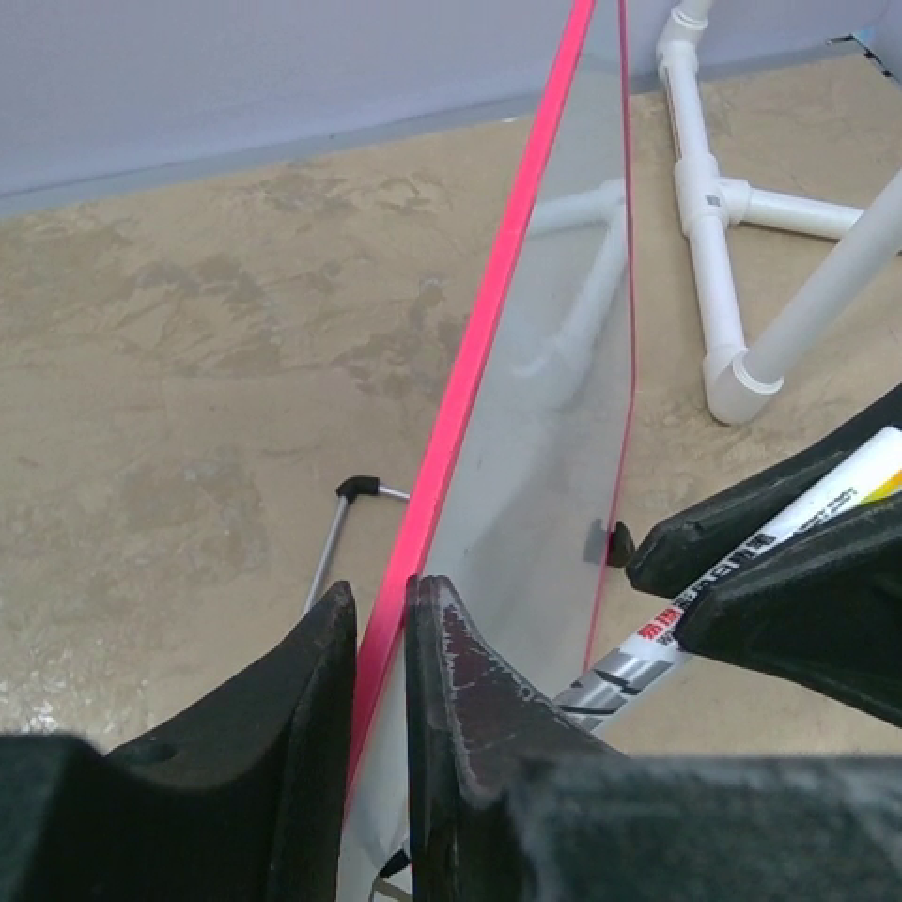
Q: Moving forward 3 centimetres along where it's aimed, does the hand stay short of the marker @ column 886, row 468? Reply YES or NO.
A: NO
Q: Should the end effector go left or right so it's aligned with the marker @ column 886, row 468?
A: Looks like right.
